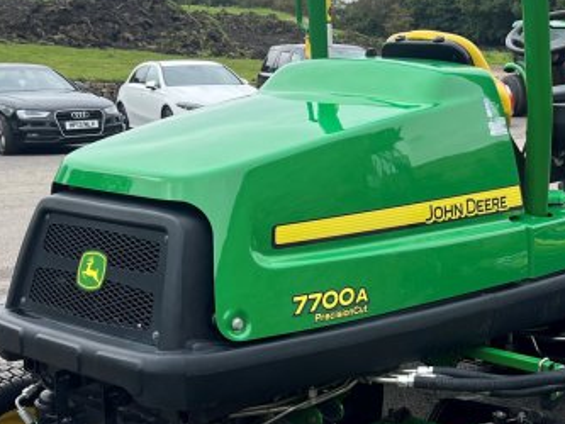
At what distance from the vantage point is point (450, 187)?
3.05m

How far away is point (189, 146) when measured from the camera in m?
2.87

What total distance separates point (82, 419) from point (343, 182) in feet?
3.44

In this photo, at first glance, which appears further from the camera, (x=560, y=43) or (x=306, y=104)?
(x=560, y=43)

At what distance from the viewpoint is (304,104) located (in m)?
3.19

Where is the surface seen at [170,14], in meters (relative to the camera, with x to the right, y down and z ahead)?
(-3.61, -6.52, 33.99)

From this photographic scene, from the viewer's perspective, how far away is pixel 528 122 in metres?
3.25

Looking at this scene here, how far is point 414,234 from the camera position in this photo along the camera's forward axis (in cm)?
295

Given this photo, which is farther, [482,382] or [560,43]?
[560,43]

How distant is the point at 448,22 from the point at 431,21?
3378 millimetres

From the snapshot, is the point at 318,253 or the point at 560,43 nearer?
the point at 318,253

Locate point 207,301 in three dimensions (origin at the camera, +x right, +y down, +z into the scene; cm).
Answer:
(-19, 23, 259)

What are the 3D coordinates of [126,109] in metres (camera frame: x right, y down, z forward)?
(-2.50, -1.67, 16.86)

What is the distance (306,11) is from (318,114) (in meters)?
1.15

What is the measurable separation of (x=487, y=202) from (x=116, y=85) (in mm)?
18952

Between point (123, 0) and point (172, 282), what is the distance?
32366 mm

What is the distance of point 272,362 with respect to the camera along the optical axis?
2585 millimetres

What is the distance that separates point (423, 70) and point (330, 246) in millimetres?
731

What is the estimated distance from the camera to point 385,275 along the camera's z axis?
2.83 m

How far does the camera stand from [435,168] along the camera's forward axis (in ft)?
9.87

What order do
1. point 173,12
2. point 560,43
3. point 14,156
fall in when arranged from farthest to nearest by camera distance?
point 173,12, point 14,156, point 560,43

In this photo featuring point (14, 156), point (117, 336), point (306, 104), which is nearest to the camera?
point (117, 336)

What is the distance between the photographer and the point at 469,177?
10.2ft
